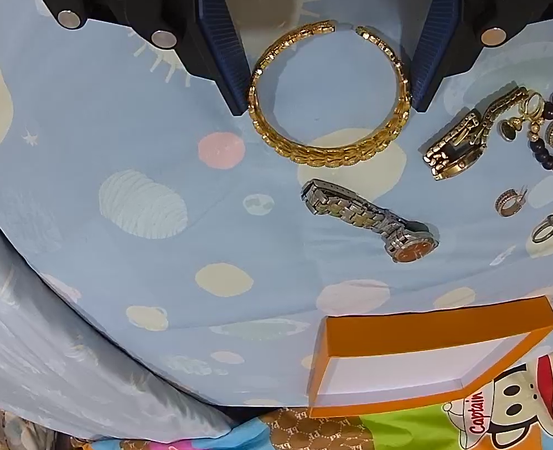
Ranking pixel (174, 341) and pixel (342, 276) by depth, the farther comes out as pixel (174, 341).
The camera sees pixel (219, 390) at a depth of 38 cm.
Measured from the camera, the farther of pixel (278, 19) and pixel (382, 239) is pixel (382, 239).
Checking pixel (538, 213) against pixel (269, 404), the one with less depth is pixel (538, 213).
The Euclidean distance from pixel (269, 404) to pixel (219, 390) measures 9 cm.
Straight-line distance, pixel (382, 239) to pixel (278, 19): 13 cm.
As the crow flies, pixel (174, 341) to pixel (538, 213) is 30 cm.
